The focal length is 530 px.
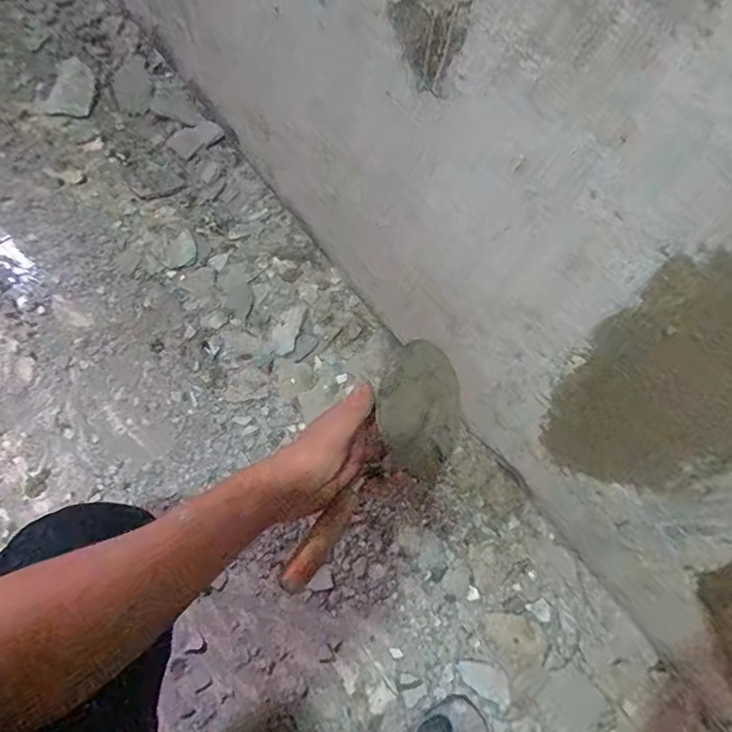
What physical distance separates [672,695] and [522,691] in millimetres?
201

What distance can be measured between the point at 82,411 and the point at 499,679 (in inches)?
26.73

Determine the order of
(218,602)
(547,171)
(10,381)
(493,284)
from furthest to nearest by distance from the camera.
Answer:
(10,381)
(218,602)
(493,284)
(547,171)

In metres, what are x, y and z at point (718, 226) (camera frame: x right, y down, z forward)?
(0.206, -0.082, 0.316)

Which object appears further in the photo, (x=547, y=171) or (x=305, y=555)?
(x=305, y=555)

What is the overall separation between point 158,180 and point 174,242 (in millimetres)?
141

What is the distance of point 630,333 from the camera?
0.422 m

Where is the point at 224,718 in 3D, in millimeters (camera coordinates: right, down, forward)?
(-174, 430, 648)

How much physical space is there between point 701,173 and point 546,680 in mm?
652

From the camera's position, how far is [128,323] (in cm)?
81.9

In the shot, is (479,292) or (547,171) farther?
(479,292)

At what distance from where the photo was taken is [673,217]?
33.6cm

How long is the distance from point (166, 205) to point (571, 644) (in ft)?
2.994

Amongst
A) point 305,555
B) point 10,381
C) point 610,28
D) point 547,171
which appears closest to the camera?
point 610,28

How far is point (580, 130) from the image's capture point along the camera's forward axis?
1.153ft

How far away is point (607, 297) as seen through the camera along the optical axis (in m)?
0.419

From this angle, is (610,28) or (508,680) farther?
(508,680)

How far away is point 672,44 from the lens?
0.920 feet

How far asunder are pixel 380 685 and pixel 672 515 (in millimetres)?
411

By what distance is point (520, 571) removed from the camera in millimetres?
738

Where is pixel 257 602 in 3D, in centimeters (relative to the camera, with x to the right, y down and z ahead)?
(-14.4, 31.2, 70.0)

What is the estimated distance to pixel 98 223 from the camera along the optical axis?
2.899 ft

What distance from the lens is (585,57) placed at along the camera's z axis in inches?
12.58
